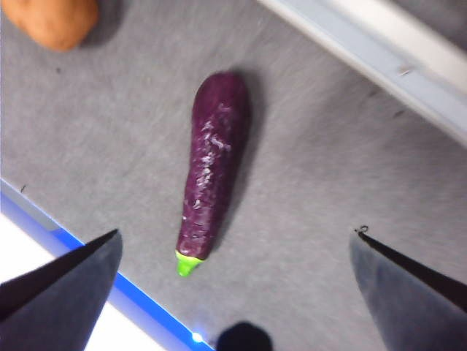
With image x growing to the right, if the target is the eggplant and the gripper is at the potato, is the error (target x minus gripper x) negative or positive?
positive

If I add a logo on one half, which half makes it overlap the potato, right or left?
left

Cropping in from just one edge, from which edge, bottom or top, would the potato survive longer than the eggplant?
bottom

